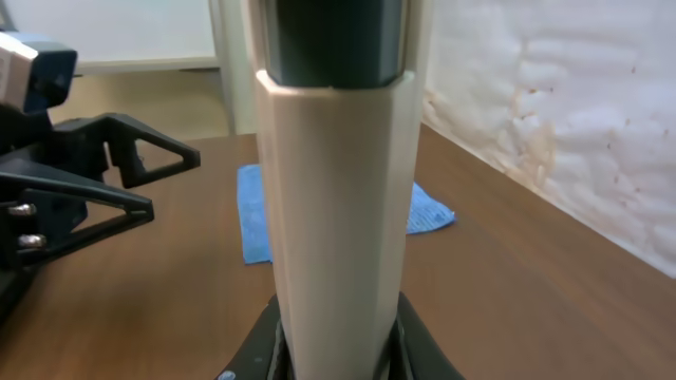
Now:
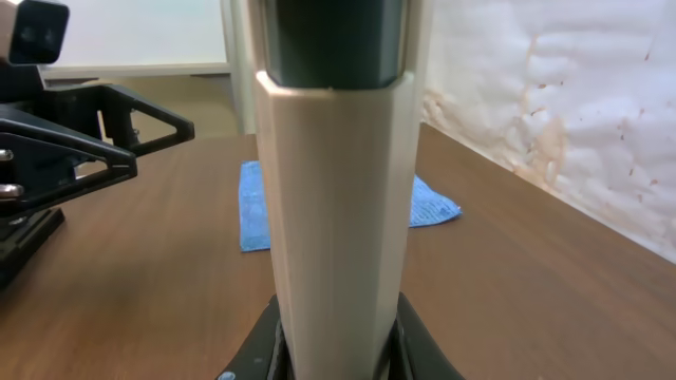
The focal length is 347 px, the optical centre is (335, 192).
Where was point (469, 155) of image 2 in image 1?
[461, 155]
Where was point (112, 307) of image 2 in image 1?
[122, 326]
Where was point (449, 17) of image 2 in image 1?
[441, 16]
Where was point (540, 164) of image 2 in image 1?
[530, 167]
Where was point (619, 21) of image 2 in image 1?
[607, 33]
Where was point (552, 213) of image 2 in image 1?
[542, 217]
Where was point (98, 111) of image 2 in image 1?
[105, 142]
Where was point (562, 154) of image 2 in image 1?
[551, 159]
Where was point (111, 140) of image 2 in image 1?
[118, 170]
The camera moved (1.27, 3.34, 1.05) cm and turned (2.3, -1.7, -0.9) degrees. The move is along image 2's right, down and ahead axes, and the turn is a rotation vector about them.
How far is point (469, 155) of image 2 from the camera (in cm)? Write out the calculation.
Same point in image 1: (461, 155)
Lens distortion: small
With the camera's turn undone = (461, 155) rotated by (-2.3, 1.7, 0.9) degrees = (473, 171)
Disparity in y = 171 - 155 = 16 px
Pixels from centre = 171 - 192 = -21 px
Depth = (focal length * move down - pixels from centre * move ahead) / disparity = (347 * 3.34 - (-21) * 1.05) / 16 = (1158.98 - (-22.05)) / 16 = 1181.03 / 16 = 73.8 cm
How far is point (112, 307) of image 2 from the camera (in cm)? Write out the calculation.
Same point in image 1: (122, 326)
Lens distortion: small
With the camera's turn undone = (122, 326) rotated by (-2.3, 1.7, 0.9) degrees = (130, 336)
Disparity in y = 336 - 307 = 29 px
Pixels from centre = 336 - 192 = 144 px
Depth = (focal length * move down - pixels from centre * move ahead) / disparity = (347 * 3.34 - 144 * 1.05) / 29 = (1158.98 - 151.2) / 29 = 1007.78 / 29 = 34.8 cm
